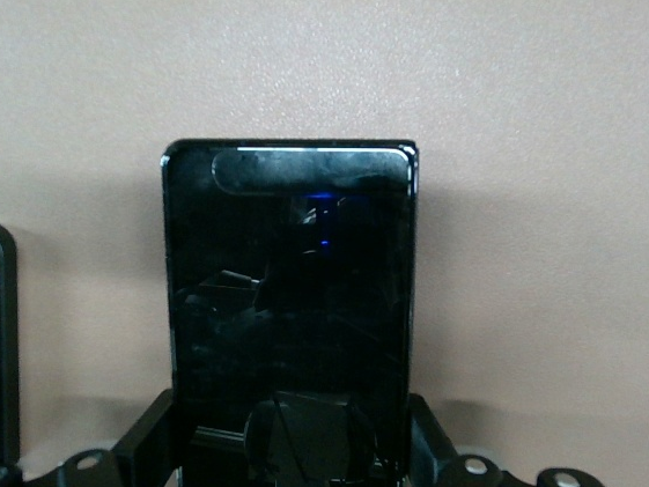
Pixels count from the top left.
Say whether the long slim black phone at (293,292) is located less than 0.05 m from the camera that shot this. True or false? false
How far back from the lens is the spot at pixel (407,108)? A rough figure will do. approx. 13 cm
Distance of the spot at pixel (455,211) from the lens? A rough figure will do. approx. 13 cm
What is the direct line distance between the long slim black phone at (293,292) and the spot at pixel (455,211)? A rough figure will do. approx. 5 cm
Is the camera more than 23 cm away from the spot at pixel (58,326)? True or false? false
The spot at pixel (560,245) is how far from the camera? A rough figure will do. approx. 13 cm
